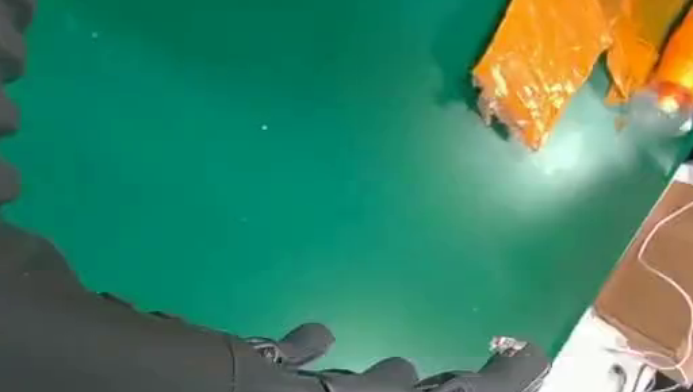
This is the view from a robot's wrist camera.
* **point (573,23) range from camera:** 0.443 m
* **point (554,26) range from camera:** 0.429 m
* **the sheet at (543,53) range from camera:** 0.432 m
